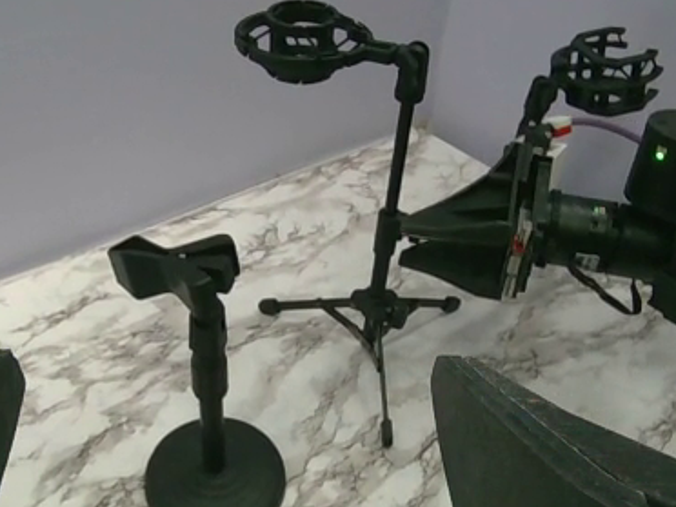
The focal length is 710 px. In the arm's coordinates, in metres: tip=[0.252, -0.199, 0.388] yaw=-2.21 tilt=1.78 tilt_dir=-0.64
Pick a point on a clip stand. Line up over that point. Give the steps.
Clip stand: at (213, 482)
Where the gripper would land: below the picture
Gap right in the picture: about -0.021 m
Gap up in the picture: about 0.226 m
Picture right, in the arm's axes = (cos(yaw), sin(yaw)) = (cos(-2.21), sin(-2.21)) = (-0.597, -0.803)
Picture up, in the arm's axes = (-sin(yaw), cos(yaw)) = (0.803, -0.597)
Move = gap right * picture right + gap up * picture up = -0.021 * (-0.597, -0.803) + 0.226 * (0.803, -0.597) = (0.194, -0.118) m
New position = tip + move = (0.252, -0.199) + (0.194, -0.118) = (0.446, -0.317) m
Distance to move = sqrt(0.194^2 + (-0.118)^2) = 0.227 m
Already lined up (within 0.02 m)? 0.227 >= 0.02, so no
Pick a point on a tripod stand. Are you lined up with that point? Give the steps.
Tripod stand: at (298, 40)
Where the gripper would land: below the picture
Gap right in the picture: about 0.036 m
Gap up in the picture: about 0.392 m
Picture right, in the arm's axes = (cos(yaw), sin(yaw)) = (cos(-2.21), sin(-2.21)) = (-0.597, -0.803)
Picture up, in the arm's axes = (-sin(yaw), cos(yaw)) = (0.803, -0.597)
Move = gap right * picture right + gap up * picture up = 0.036 * (-0.597, -0.803) + 0.392 * (0.803, -0.597) = (0.293, -0.263) m
New position = tip + move = (0.252, -0.199) + (0.293, -0.263) = (0.545, -0.462) m
Distance to move = sqrt(0.293^2 + (-0.263)^2) = 0.394 m
Lined up (within 0.02 m)? 0.394 >= 0.02, so no
